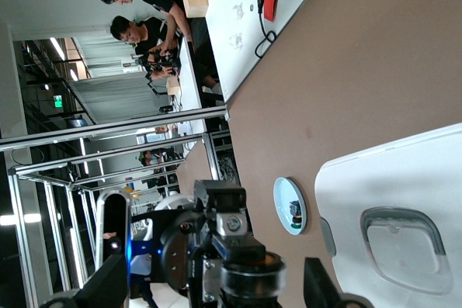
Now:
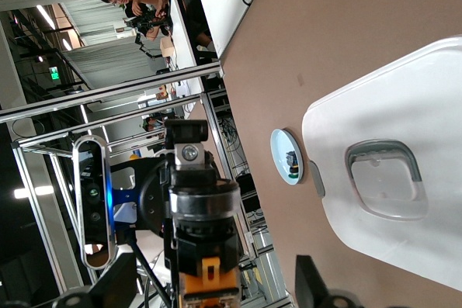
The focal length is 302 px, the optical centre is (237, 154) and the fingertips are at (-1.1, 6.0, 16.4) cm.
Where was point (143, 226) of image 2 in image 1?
[157, 279]
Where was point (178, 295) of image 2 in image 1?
out of view
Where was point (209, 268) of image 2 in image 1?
out of view
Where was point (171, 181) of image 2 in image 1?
[218, 252]
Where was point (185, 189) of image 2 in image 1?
[235, 266]
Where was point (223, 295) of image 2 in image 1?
out of view
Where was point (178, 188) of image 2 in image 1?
[229, 263]
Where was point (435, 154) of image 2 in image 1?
[461, 231]
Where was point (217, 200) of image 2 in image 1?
[267, 279]
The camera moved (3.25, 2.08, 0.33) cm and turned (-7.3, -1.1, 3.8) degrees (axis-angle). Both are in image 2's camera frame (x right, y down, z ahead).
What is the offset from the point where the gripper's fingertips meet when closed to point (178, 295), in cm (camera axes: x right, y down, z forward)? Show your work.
Match in image 1: out of view, so can't triangulate
Depth by eye ≈ 16.6 cm
Right of the camera = (x - centre x) * depth / focal length = (178 - 237) * 16.6 / 302 = -3.2 cm
Down from the camera = (y - centre y) * depth / focal length = (295 - 154) * 16.6 / 302 = 7.8 cm
From the fingertips = (right, down, depth) - fingertips = (-3.2, 7.8, 16.6) - (-1.1, 6.0, 16.4) = (-2.1, 1.8, 0.2) cm
Is that point where the fingertips would close? no
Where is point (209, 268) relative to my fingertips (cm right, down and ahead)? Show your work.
Match in image 1: out of view, so can't triangulate
Depth by eye ≈ 16.4 cm
Right of the camera = (x - centre x) * depth / focal length = (209 - 237) * 16.4 / 302 = -1.5 cm
Down from the camera = (y - centre y) * depth / focal length = (268 - 154) * 16.4 / 302 = 6.2 cm
From the fingertips = (right, down, depth) - fingertips = (-1.5, 6.2, 16.4) - (-1.1, 6.0, 16.4) = (-0.4, 0.2, 0.0) cm
Is that point where the fingertips would close? yes
